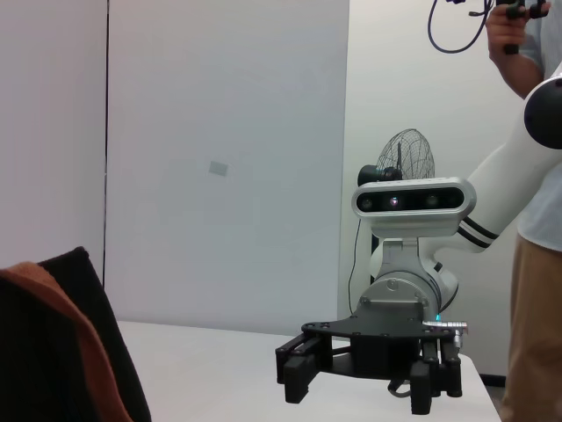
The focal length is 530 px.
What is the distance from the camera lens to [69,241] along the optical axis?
79.9 centimetres

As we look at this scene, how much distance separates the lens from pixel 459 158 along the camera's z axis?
2420mm

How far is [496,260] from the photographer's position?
250.1 cm

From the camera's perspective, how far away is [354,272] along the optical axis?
2.521 meters

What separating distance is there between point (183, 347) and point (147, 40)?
487 mm

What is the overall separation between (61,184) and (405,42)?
1985 millimetres

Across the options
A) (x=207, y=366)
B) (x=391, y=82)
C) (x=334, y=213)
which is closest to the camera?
(x=207, y=366)

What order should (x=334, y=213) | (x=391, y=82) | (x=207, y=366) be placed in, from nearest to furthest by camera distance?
1. (x=207, y=366)
2. (x=334, y=213)
3. (x=391, y=82)

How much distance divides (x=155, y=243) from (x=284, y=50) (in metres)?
0.370

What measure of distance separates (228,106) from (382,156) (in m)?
1.688

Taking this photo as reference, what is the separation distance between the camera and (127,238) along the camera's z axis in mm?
883

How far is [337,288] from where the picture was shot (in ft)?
2.765

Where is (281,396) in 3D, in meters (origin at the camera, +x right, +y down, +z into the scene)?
(0.007, 0.204, 0.596)

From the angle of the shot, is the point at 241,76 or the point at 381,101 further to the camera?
the point at 381,101

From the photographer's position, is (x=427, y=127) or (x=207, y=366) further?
(x=427, y=127)

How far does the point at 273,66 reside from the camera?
84.1 cm

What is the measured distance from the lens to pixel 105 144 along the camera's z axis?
883 millimetres

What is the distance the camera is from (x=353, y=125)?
8.010 feet

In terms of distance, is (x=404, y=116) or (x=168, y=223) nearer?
(x=168, y=223)

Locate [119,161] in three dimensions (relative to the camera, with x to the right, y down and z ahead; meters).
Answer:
(-0.254, -0.085, 0.879)

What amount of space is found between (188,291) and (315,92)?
0.378m

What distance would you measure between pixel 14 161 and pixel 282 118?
385mm

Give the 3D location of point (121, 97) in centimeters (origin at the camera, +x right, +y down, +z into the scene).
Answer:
(-24.9, -18.9, 87.5)
